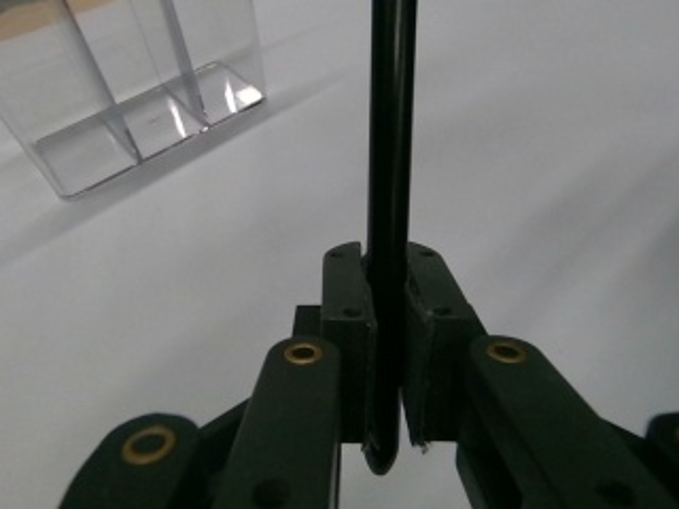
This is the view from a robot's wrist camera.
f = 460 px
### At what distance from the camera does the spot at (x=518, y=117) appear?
Depth: 263 mm.

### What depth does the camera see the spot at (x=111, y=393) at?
Roughly 170 mm from the viewpoint.

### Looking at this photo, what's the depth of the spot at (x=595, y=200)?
Its depth is about 225 mm.

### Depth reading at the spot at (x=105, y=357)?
Looks like 179 mm.

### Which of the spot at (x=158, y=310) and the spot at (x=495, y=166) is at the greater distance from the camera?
The more distant is the spot at (x=495, y=166).

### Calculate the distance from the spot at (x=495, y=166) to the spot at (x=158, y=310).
approx 178 mm

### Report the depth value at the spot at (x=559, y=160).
The camera is 242 mm from the spot at (x=559, y=160).

